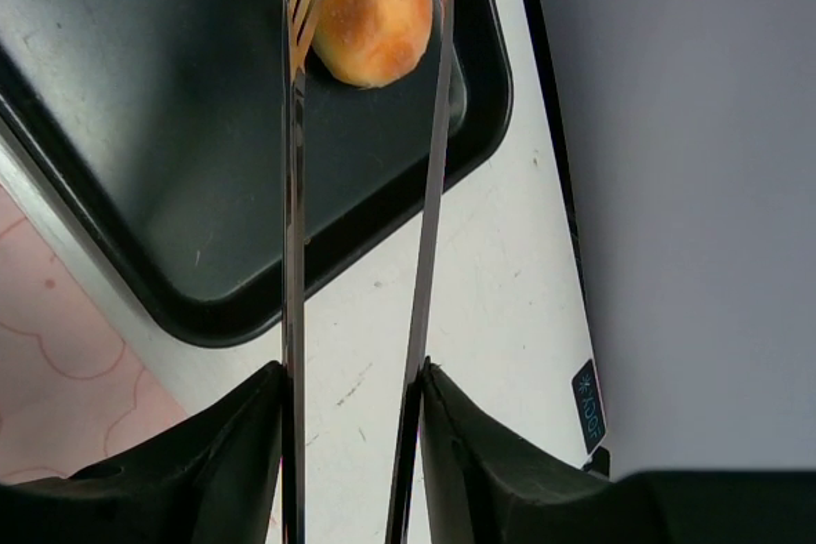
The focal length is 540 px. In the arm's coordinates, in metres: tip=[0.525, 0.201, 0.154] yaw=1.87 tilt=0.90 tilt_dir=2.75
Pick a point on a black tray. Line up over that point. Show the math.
Black tray: pixel (141, 181)
Spot straight below the gripper: (184, 296)
Offset right in the picture ~ -0.014 m
Offset up in the picture ~ 0.050 m
Picture right, in the arm's axes = (cos(yaw), sin(yaw)) = (cos(1.87), sin(1.87)) = (-0.295, 0.956)
Picture up, in the arm's axes = (-sin(yaw), cos(yaw)) = (-0.956, -0.295)
Move = offset right * picture right + offset up * picture up = -0.014 * (-0.295, 0.956) + 0.050 * (-0.956, -0.295) = (-0.044, -0.028) m
New position = tip + move = (0.525, 0.201) + (-0.044, -0.028) = (0.481, 0.173) m
Distance to move = sqrt((-0.044)**2 + (-0.028)**2) = 0.052 m
Already lined up (within 0.02 m)? 0.052 >= 0.02, so no
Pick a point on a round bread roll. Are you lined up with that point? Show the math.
Round bread roll: pixel (372, 26)
Spot straight below the gripper: (184, 296)
Offset right in the picture ~ 0.077 m
Offset up in the picture ~ 0.118 m
Picture right, in the arm's axes = (cos(yaw), sin(yaw)) = (cos(1.87), sin(1.87)) = (-0.295, 0.956)
Picture up, in the arm's axes = (-sin(yaw), cos(yaw)) = (-0.956, -0.295)
Move = offset right * picture right + offset up * picture up = 0.077 * (-0.295, 0.956) + 0.118 * (-0.956, -0.295) = (-0.136, 0.039) m
New position = tip + move = (0.525, 0.201) + (-0.136, 0.039) = (0.389, 0.240) m
Distance to move = sqrt((-0.136)**2 + 0.039**2) = 0.141 m
Lined up (within 0.02 m)? 0.141 >= 0.02, so no
